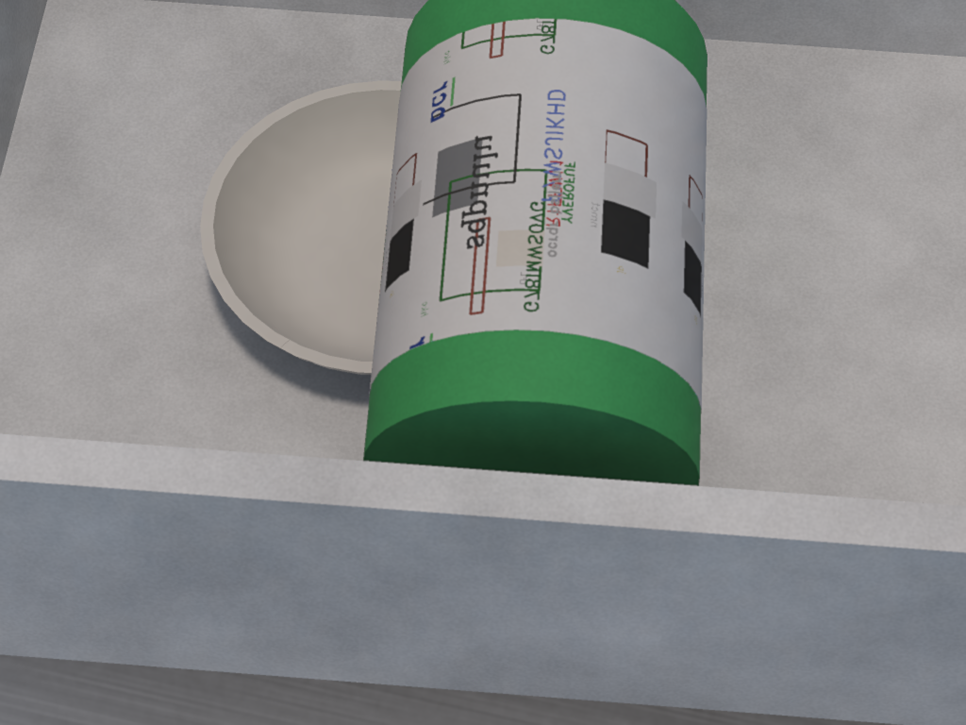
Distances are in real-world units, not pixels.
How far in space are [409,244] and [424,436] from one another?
0.135 feet

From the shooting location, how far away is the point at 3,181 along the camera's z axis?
513 mm

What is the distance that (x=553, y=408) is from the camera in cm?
38.5

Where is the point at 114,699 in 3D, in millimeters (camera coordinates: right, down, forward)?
(-78, 72, 439)

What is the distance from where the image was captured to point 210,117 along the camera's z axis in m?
0.526

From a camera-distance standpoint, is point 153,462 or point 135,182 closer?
point 153,462

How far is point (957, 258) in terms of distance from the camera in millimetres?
505

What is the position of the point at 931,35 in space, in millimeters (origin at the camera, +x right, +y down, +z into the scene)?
(116, -85, 537)

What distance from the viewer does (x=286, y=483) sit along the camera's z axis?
0.382 meters

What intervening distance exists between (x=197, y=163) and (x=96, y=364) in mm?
64

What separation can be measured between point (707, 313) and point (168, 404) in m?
0.129

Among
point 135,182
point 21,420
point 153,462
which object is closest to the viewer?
point 153,462

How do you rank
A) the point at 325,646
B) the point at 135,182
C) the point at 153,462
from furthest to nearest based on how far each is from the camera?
the point at 135,182 > the point at 325,646 > the point at 153,462

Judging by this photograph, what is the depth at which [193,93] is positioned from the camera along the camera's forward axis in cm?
53.0

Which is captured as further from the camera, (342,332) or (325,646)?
(342,332)

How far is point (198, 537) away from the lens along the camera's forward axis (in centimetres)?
39.4

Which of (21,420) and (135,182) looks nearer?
(21,420)

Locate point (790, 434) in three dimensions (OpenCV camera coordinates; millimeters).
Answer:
(71, 17, 476)

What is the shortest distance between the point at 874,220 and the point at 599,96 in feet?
0.396

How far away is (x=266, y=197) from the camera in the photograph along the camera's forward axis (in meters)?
0.500

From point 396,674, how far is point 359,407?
0.228ft

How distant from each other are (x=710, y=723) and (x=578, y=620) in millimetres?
47

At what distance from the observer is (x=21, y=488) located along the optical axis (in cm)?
38.4
